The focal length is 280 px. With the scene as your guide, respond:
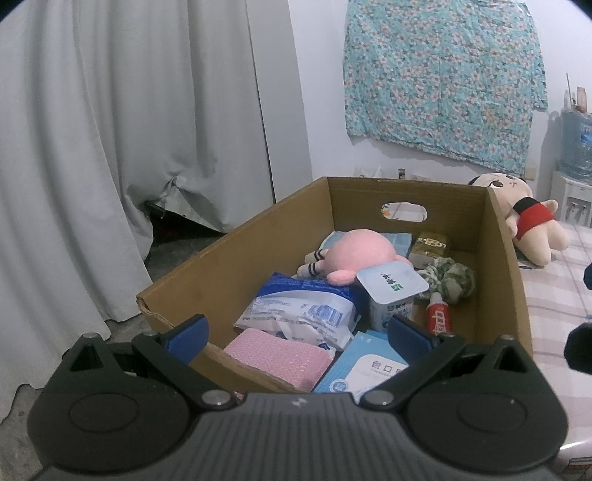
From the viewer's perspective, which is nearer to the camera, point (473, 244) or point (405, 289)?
point (405, 289)

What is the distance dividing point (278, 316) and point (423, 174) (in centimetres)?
178.9

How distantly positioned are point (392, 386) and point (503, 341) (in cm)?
4.9

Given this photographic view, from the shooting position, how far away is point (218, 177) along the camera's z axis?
1.532 meters

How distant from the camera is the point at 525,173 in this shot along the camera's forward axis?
3.982 ft

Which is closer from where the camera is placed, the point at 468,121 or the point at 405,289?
the point at 405,289

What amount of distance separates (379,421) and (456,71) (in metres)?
1.862

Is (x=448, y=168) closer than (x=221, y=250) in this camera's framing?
No

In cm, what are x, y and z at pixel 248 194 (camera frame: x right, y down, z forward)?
(-29.5, -34.9, 169.8)

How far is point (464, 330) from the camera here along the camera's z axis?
270 millimetres

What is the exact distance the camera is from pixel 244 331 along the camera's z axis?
0.291 m

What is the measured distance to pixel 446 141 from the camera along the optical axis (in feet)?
4.855

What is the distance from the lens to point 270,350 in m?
0.254

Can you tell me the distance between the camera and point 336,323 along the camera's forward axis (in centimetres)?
26.7

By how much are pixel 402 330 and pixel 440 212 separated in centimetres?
36.0

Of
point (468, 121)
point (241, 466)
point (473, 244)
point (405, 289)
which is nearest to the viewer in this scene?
point (241, 466)

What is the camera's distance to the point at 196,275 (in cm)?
26.6

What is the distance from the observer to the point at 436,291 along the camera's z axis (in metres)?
0.308

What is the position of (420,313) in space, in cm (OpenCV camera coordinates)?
(14.9, 7.6, 30.3)

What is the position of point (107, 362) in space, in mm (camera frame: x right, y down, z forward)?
(-56, 33, 64)

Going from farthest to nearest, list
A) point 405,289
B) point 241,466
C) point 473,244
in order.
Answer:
point 473,244 > point 405,289 > point 241,466

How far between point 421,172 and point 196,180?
146.9cm

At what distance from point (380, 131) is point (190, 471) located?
6.476 ft
